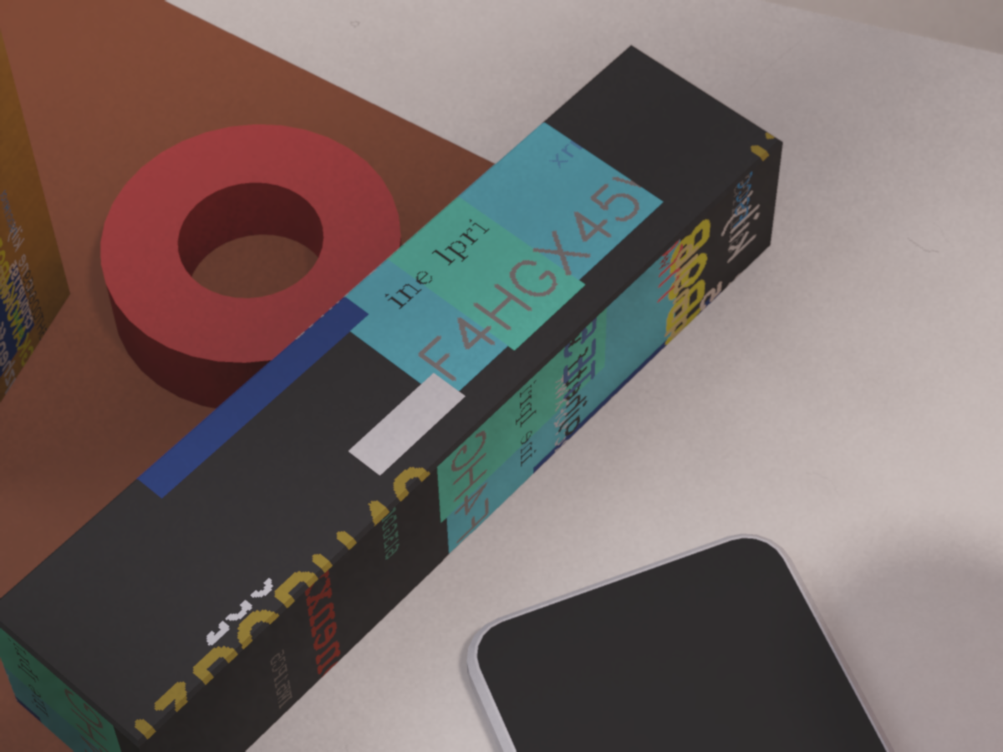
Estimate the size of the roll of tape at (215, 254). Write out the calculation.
Actual span ≈ 6.6 cm
Edges: (120, 339), (342, 144)
Apparent span = √((342 − 120)² + (339 − 144)²) = 295 px
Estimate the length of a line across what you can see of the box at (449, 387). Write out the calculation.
Actual span ≈ 19.5 cm
Edges: (55, 734), (752, 122)
Apparent span = √((752 − 55)² + (734 − 122)²) = 928 px
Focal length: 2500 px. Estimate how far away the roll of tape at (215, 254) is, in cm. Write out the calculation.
Distance from the camera = focal length × actual span ÷ apparent span = 2500 × 6.6 ÷ 295 = 55.9 cm
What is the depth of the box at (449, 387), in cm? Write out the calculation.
Distance from the camera = focal length × actual span ÷ apparent span = 2500 × 19.5 ÷ 928 = 52.5 cm
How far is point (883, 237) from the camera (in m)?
0.569
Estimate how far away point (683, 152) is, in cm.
53.4
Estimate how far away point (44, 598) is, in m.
0.475
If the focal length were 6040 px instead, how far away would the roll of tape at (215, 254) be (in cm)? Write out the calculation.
Distance from the camera = focal length × actual span ÷ apparent span = 6040 × 6.6 ÷ 295 = 135.1 cm
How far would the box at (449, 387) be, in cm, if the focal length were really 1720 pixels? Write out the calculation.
Distance from the camera = focal length × actual span ÷ apparent span = 1720 × 19.5 ÷ 928 = 36.1 cm
